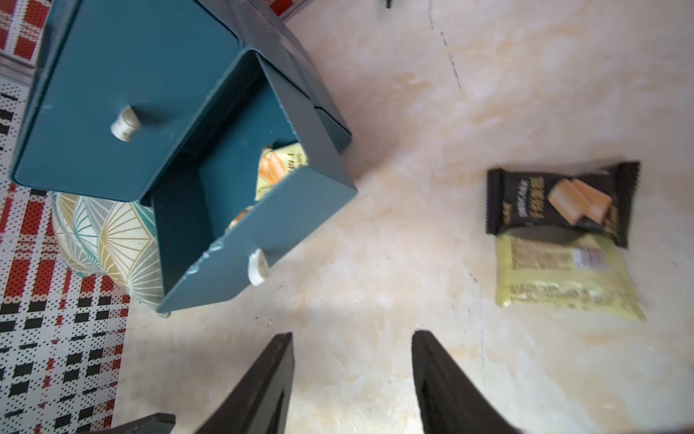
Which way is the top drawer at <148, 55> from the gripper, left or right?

left

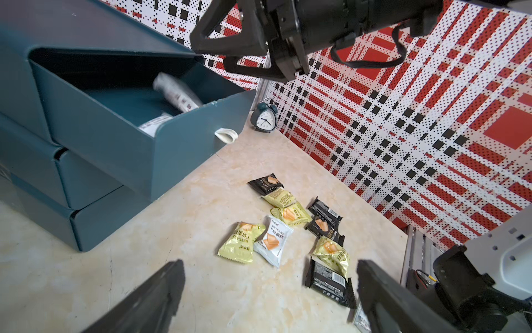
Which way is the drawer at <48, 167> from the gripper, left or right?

left

